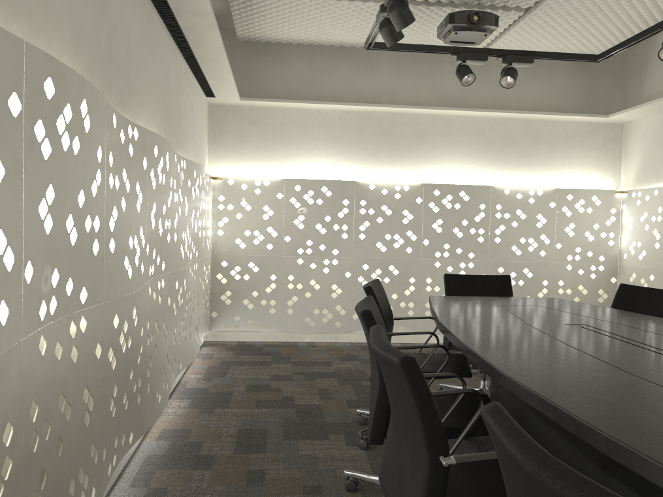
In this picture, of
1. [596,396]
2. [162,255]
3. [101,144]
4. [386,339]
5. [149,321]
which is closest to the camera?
[596,396]

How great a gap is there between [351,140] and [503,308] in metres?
2.67

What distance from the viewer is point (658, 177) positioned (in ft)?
15.6

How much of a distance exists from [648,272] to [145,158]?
13.5 ft

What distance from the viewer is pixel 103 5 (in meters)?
1.98

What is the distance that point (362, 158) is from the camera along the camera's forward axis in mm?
5053

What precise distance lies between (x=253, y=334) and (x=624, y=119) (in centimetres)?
373

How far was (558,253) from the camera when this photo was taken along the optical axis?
510cm

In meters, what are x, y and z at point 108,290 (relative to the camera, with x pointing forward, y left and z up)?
(1.90, 0.73, -0.14)

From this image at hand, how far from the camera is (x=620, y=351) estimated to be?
1828 millimetres

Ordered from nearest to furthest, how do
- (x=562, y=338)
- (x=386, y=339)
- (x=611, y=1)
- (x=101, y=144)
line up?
(x=386, y=339) → (x=101, y=144) → (x=562, y=338) → (x=611, y=1)

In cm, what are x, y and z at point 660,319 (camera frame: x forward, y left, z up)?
(254, -144, -31)

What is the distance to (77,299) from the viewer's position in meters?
1.67

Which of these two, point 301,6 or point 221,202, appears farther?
point 221,202

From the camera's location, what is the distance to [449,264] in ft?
16.5

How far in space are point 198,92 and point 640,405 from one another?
3.75 metres

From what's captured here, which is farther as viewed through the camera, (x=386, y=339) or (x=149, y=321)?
(x=149, y=321)

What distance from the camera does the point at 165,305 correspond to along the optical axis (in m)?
2.94

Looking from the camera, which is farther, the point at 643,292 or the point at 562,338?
the point at 643,292

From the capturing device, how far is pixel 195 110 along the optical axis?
4168 millimetres

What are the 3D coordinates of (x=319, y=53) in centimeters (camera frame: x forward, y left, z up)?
(498, 10, 168)

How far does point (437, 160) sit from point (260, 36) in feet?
5.98

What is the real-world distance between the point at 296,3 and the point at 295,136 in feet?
4.31
